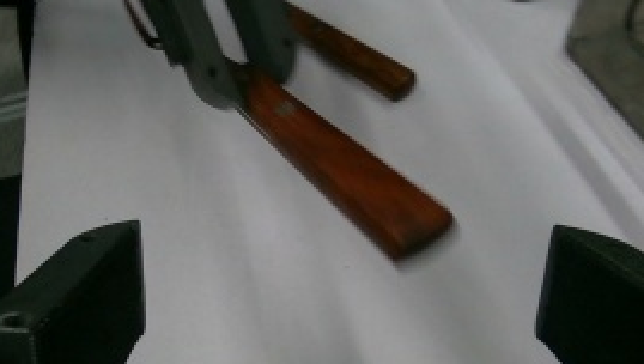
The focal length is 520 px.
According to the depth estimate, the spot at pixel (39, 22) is 31.3 cm from the camera.
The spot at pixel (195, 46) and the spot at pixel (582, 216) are 15.5 cm apart.
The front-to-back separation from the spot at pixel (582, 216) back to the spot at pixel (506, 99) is 4.0 cm.
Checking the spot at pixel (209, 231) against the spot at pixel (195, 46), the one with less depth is the spot at pixel (195, 46).
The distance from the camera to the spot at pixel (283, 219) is 21.4 cm.
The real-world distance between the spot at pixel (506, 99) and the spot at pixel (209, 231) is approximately 14.6 cm.
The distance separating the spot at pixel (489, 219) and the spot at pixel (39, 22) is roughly 28.4 cm.
